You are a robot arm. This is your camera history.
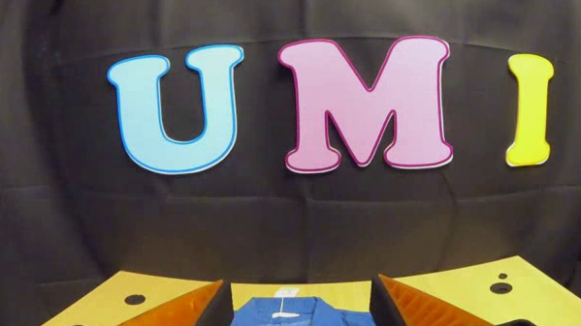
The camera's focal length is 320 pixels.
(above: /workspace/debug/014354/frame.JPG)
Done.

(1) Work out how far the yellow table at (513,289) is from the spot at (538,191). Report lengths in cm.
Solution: Roughly 28.2 cm
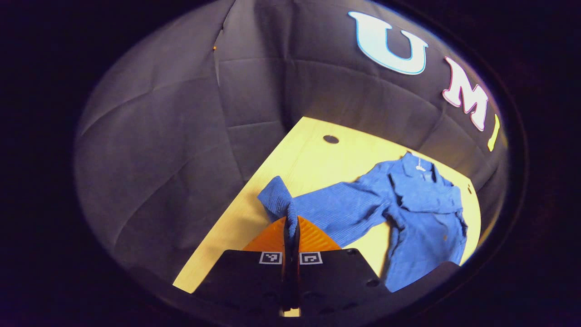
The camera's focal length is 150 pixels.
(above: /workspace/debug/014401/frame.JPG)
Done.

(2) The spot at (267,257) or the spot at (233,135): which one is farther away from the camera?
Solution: The spot at (233,135)
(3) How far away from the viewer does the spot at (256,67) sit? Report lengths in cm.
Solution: Roughly 43.5 cm
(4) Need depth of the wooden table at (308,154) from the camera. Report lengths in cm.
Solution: Roughly 40.0 cm
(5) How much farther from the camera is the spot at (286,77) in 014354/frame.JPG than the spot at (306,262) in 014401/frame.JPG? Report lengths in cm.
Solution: 55.6 cm
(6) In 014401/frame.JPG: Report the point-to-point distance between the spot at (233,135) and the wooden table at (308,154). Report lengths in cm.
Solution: Roughly 41.8 cm
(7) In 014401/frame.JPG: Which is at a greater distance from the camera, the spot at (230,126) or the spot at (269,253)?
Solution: The spot at (230,126)
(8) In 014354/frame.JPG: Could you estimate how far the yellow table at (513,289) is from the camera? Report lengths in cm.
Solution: Roughly 52.3 cm
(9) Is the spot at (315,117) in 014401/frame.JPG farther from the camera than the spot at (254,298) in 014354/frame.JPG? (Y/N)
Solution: N
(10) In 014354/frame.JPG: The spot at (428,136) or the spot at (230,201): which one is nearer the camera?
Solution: The spot at (428,136)
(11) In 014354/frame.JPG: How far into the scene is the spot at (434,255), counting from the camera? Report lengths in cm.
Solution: Roughly 68.0 cm
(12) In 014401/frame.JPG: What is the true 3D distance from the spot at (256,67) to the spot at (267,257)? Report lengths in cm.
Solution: Roughly 64.2 cm
